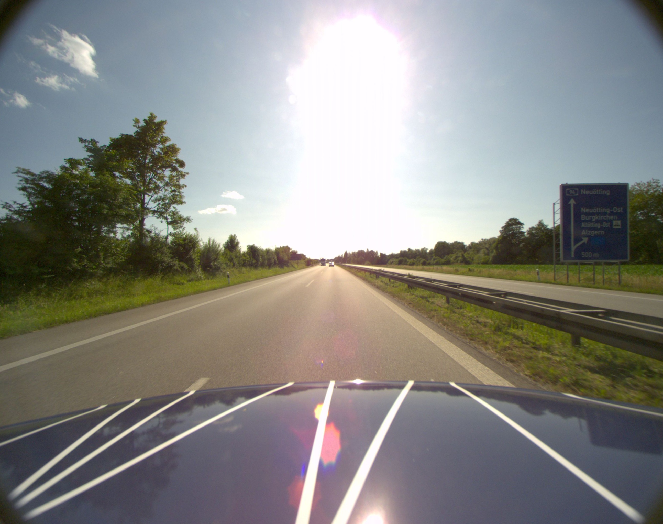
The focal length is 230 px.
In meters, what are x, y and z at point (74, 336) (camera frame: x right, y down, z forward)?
(-6.76, 1.87, 6.10)

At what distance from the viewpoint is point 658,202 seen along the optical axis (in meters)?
47.3

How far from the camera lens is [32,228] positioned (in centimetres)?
940

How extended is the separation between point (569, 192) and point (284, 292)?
21.4 m

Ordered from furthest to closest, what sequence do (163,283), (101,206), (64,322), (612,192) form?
(612,192)
(163,283)
(101,206)
(64,322)

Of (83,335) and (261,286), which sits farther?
(261,286)

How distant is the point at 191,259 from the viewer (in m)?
19.6

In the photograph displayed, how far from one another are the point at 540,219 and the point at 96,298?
94.9m

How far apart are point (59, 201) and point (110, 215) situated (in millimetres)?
1772

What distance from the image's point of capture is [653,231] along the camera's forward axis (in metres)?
45.8

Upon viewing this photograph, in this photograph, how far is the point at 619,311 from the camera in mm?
7550

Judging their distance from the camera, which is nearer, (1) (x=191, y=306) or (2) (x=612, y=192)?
(1) (x=191, y=306)

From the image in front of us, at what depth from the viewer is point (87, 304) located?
34.7 feet

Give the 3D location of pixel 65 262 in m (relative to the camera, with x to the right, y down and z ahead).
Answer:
(-12.61, -0.11, 11.00)

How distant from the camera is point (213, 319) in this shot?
7.35 metres

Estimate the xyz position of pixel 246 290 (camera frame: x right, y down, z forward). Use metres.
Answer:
(-5.73, 1.70, 15.44)

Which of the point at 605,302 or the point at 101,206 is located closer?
the point at 605,302

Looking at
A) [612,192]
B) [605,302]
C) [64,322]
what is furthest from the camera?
[612,192]

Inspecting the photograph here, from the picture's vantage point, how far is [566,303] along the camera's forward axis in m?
8.82

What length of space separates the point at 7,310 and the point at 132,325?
5.78m

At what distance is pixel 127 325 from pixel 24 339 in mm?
2083

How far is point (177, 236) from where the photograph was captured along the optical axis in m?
18.3

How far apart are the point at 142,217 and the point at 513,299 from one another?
787 inches
